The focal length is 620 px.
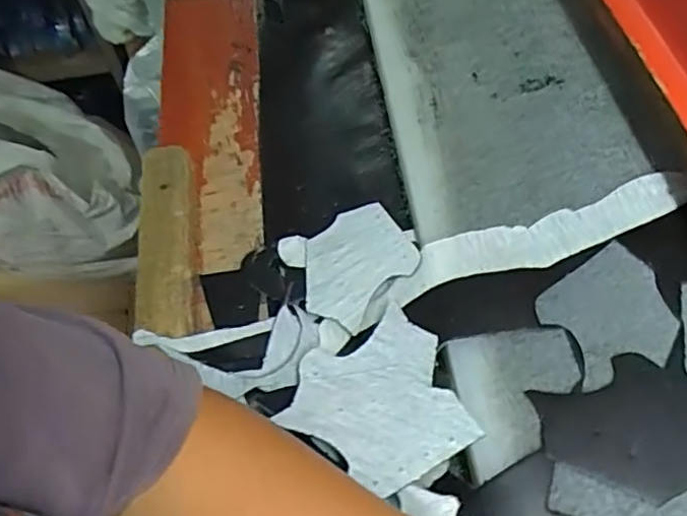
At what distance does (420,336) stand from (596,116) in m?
0.294

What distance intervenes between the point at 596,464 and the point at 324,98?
462mm

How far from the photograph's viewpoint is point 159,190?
1.774 feet

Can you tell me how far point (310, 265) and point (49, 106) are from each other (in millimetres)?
1113

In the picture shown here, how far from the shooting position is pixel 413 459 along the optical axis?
418 mm

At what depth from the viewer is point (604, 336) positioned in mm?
467

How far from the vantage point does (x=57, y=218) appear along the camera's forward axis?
54.91 inches

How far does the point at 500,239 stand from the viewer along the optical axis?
20.52 inches

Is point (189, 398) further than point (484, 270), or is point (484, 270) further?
point (484, 270)

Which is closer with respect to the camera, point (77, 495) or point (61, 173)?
point (77, 495)

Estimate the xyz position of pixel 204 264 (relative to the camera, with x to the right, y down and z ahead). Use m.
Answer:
(-0.120, 0.006, 0.544)

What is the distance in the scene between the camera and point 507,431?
0.429m

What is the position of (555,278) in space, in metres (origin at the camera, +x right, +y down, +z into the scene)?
(0.171, 0.017, 0.499)

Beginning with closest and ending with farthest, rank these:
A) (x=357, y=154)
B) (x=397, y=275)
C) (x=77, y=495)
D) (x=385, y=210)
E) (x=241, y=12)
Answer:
1. (x=77, y=495)
2. (x=397, y=275)
3. (x=385, y=210)
4. (x=357, y=154)
5. (x=241, y=12)

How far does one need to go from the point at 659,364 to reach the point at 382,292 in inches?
8.54

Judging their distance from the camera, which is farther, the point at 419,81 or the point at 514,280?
the point at 419,81

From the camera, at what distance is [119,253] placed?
4.745 feet

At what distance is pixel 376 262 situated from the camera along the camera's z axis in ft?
1.781

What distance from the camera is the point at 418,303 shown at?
1.635ft

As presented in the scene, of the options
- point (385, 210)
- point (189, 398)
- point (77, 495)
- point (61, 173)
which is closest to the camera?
point (77, 495)

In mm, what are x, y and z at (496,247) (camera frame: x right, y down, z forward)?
(127, -9, 516)

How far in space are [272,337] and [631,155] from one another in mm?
359

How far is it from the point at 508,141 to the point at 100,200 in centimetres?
107.4
